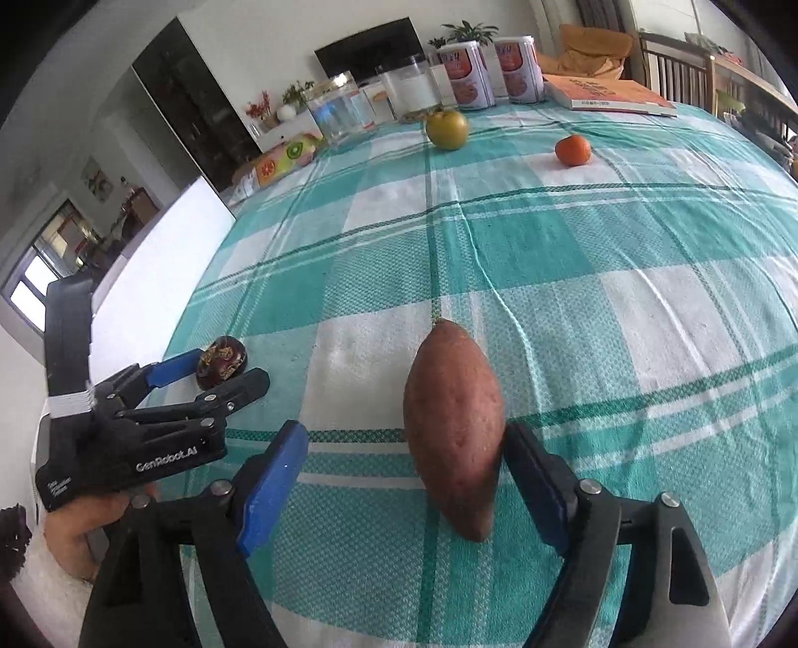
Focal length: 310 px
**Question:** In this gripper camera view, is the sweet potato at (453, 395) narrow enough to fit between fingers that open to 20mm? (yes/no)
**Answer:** No.

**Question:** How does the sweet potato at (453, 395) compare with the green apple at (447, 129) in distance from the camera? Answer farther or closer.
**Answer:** Closer.

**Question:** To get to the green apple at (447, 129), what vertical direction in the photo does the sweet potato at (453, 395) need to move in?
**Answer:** Up.

